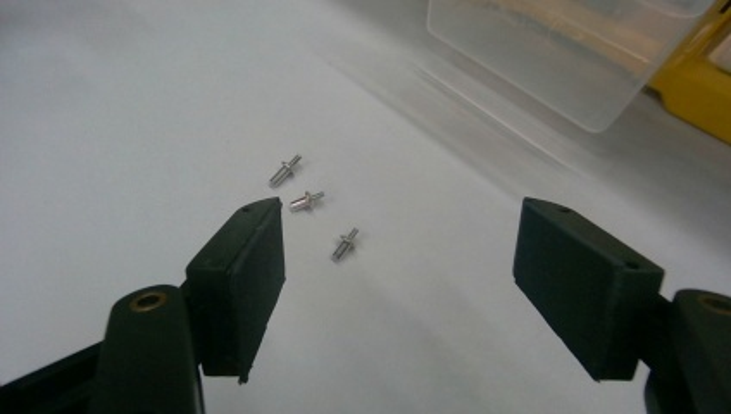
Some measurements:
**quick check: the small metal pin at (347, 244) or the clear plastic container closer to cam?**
small metal pin

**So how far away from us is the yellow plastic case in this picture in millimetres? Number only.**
199

